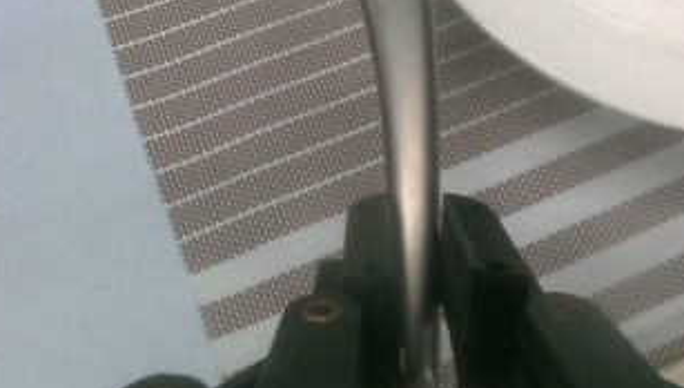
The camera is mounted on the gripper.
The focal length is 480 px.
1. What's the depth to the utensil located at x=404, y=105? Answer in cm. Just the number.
9.3
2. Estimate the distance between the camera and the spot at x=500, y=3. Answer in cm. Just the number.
14.0
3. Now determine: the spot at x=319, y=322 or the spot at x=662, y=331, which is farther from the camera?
spot at x=662, y=331
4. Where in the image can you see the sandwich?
Not in the image
